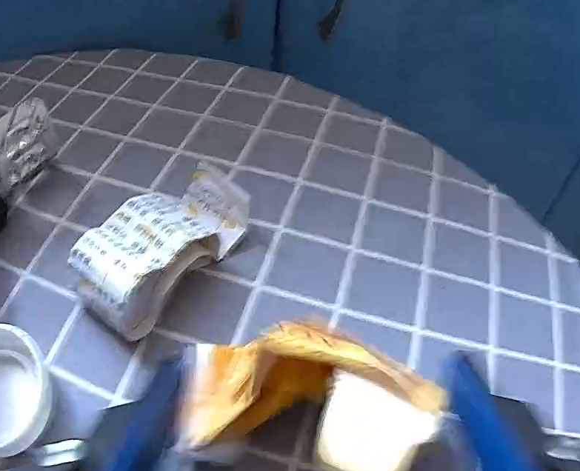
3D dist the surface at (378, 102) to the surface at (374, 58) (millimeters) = 40
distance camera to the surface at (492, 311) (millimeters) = 148
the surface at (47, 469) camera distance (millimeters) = 67
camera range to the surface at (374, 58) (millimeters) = 309
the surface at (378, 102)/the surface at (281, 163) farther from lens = surface at (378, 102)
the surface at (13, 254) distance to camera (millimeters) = 149
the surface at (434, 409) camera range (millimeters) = 83
